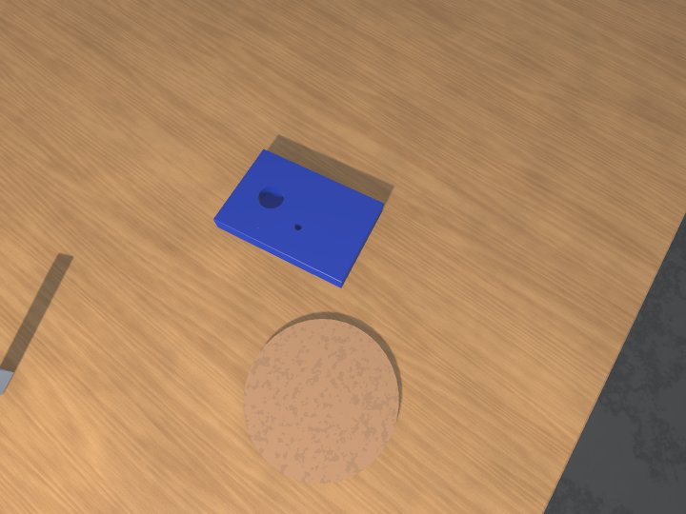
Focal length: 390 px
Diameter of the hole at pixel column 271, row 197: 2.0 centimeters
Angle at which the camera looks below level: 68 degrees
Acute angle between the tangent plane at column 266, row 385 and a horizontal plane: 0 degrees
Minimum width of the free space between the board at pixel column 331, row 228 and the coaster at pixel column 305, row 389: 2.5 centimeters
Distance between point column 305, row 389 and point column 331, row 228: 11.7 centimeters
